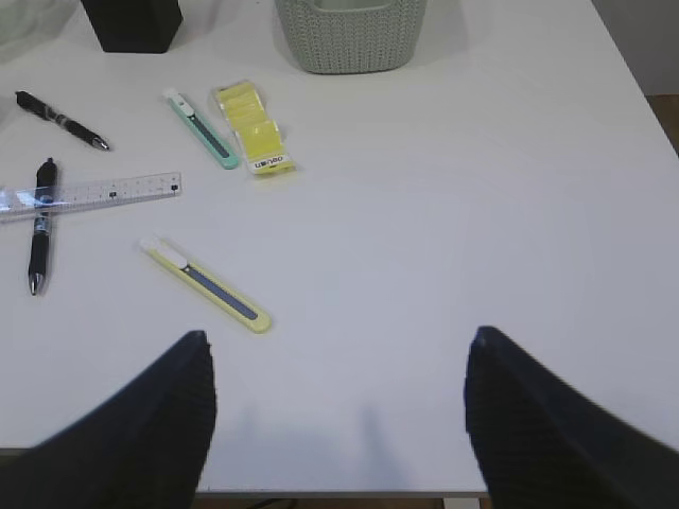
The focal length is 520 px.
If the hand keeps moving straight where it points, how far until the fingertips are level with the long yellow utility knife seen at [206, 284], in cm?
Answer:
23.4 centimetres
What's the sideways correction so the jaws line up with the long yellow utility knife seen at [206, 284], in cm?
Answer:
9.1 centimetres to the left
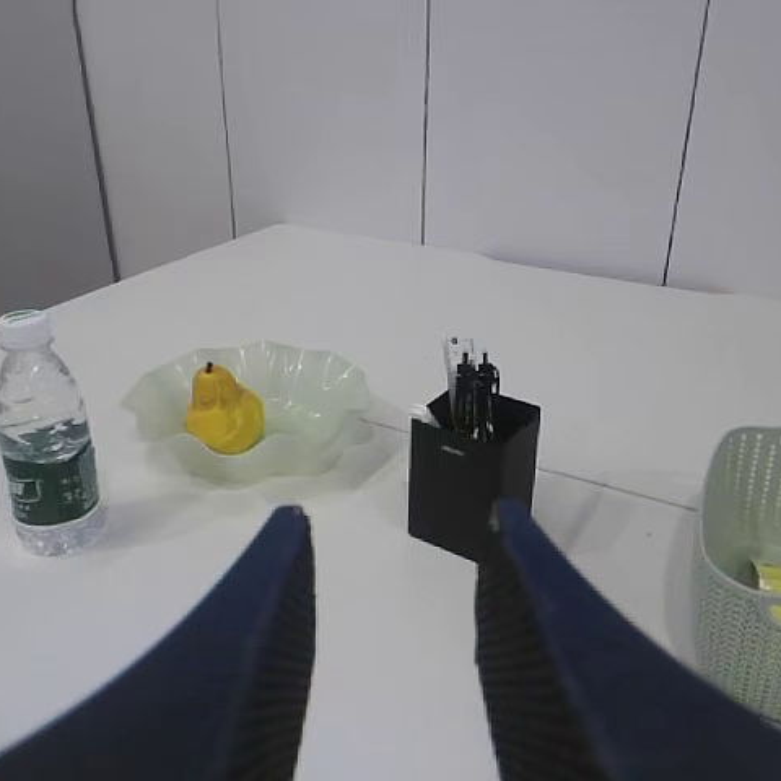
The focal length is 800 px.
If the hand keeps moving straight where it points, how far until the fingertips are level with the pen holder seen at [469, 466], in cm?
Answer:
37.7 centimetres
What's the sideways correction so the jaws line up with the pen holder seen at [469, 466], in cm?
Answer:
6.2 centimetres to the right
